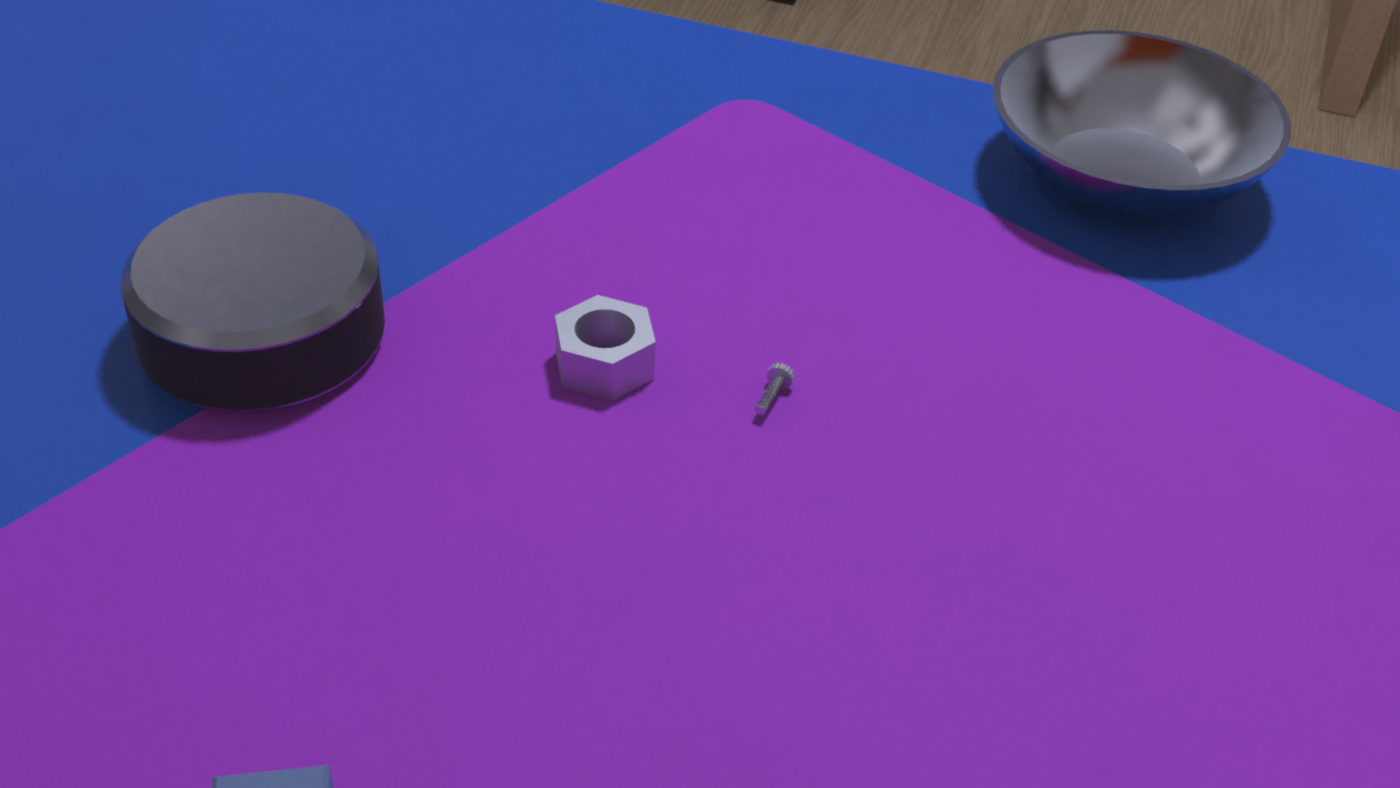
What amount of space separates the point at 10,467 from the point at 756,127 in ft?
1.063

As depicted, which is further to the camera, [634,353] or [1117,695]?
[634,353]

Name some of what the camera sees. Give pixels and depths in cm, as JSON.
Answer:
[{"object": "nut", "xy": [605, 363], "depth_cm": 55.4}, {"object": "can", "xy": [254, 301], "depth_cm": 54.1}]

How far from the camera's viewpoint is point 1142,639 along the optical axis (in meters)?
0.495

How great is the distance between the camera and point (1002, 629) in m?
0.496

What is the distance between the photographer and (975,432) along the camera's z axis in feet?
1.836

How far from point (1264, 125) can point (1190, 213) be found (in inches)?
2.33

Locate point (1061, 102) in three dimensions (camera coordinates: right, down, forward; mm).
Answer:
(152, -122, 695)

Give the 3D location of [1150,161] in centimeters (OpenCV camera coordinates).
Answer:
(18.5, -9.6, 68.0)

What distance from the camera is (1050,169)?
2.064ft

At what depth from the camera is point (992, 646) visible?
491 millimetres

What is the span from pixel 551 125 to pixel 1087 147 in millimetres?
223

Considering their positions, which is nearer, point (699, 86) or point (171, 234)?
point (171, 234)

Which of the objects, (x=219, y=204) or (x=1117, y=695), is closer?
(x=1117, y=695)

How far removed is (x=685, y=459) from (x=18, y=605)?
0.683 ft

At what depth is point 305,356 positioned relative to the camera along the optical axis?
0.540 meters

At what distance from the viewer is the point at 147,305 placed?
53.7cm

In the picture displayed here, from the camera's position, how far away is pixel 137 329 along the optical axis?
0.543 meters
